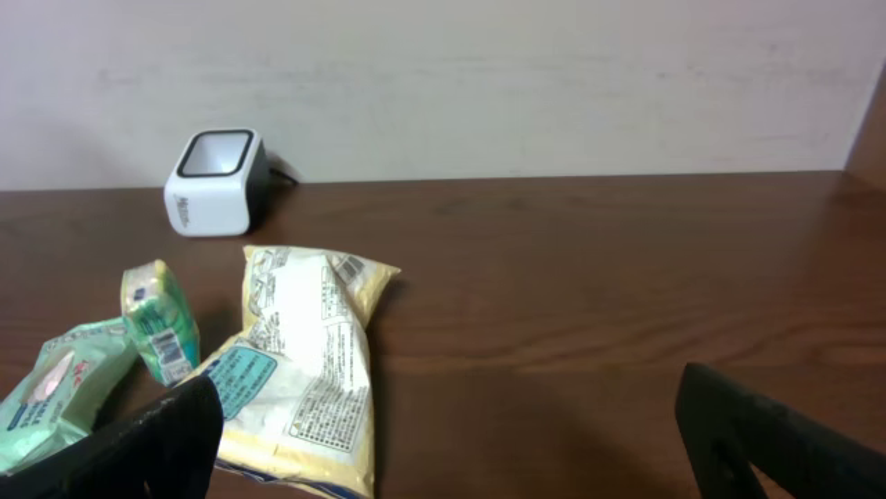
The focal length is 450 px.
How far is the fingertip position from the green packet located at [50, 406]?
a: 29 centimeters
b: 57 centimeters
a
